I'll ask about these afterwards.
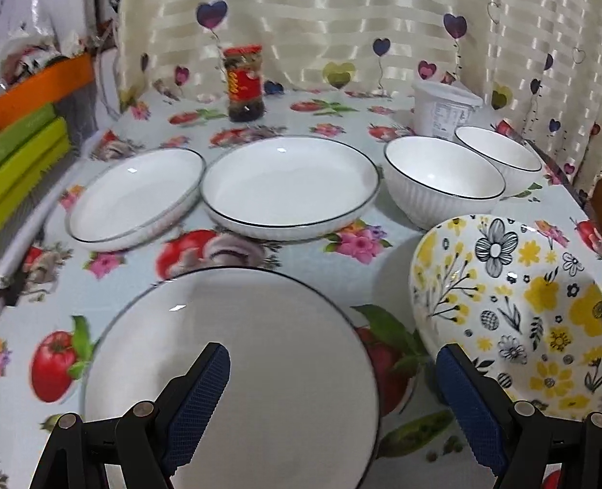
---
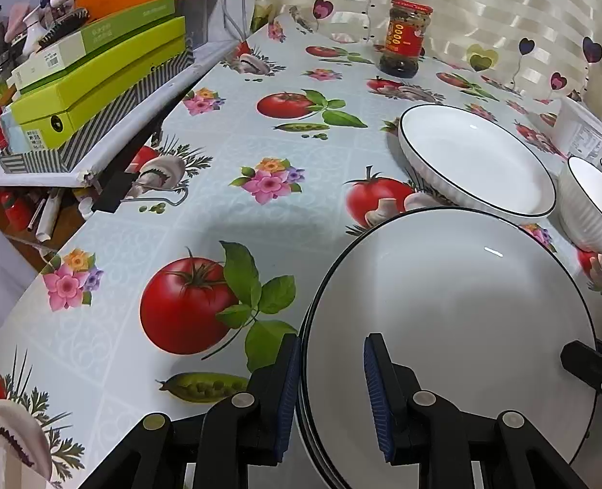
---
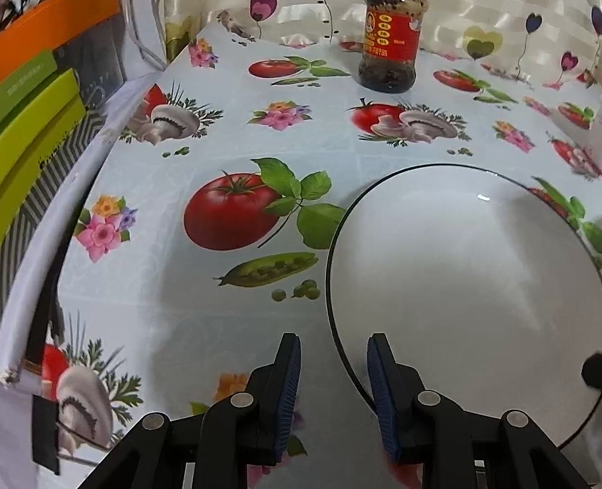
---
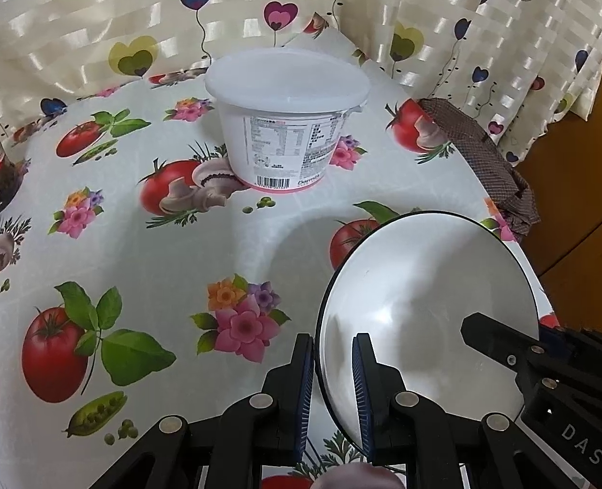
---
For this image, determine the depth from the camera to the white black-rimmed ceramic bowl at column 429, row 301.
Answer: It's 14.7 centimetres away.
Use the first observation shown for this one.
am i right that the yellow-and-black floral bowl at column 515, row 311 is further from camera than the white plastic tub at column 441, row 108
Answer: Nope.
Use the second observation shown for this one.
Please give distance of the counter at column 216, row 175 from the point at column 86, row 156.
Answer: Close to 19.9 centimetres.
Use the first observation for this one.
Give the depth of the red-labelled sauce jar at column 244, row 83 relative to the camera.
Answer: Roughly 43.0 centimetres.
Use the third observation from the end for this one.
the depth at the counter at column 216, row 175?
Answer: Estimated at 24.6 centimetres.
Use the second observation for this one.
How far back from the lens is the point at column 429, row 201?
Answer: It's roughly 23.1 centimetres from the lens.
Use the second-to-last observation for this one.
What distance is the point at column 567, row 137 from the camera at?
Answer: The depth is 26.3 centimetres.
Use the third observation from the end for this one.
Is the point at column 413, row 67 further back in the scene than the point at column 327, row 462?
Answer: Yep.
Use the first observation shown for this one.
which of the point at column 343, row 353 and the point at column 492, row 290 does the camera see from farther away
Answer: The point at column 492, row 290 is further.
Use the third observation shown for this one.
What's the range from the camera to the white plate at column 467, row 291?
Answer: 14.4 centimetres.
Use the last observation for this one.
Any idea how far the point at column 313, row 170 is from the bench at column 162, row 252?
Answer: 12.5 centimetres
